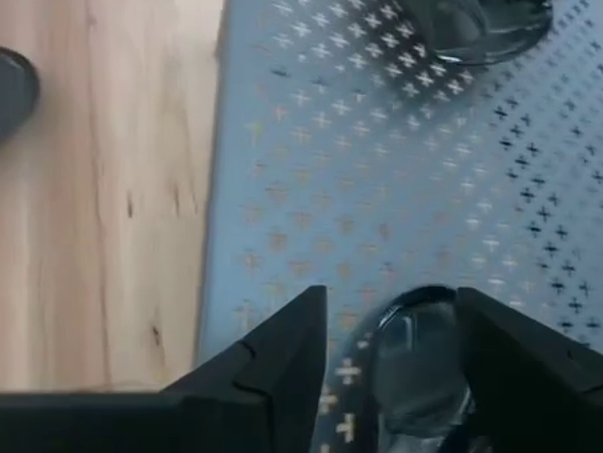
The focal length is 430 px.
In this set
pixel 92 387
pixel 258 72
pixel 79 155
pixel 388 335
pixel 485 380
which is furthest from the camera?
pixel 79 155

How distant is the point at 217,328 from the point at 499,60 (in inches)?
6.13

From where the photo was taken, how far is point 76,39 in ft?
0.968

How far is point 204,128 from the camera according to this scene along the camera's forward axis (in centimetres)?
29.8

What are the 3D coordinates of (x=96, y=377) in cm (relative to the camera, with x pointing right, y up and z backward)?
(-10.4, -7.8, -23.5)

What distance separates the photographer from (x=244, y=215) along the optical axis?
14.0 cm

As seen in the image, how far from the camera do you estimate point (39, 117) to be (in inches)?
10.71

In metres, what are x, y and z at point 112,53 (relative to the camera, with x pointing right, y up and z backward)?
(-0.122, 0.113, -0.299)

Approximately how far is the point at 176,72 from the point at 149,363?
18.9cm

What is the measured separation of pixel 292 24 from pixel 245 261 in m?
0.097

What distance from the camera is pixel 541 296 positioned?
0.162 meters

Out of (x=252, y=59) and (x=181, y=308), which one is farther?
(x=181, y=308)

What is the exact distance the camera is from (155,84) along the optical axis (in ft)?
0.981

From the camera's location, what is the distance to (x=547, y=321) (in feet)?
0.520

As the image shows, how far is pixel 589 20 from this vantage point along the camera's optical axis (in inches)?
9.38

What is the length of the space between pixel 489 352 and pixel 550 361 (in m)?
0.019

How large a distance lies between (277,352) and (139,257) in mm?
208

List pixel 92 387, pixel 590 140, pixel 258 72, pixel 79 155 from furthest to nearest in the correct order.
pixel 79 155 → pixel 92 387 → pixel 590 140 → pixel 258 72

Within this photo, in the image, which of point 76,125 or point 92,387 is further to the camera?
point 76,125

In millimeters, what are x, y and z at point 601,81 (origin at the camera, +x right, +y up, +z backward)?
(167, 81, -223)

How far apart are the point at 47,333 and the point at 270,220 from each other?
162mm

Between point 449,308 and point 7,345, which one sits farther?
point 7,345

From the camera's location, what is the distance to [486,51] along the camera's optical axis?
6.85 inches
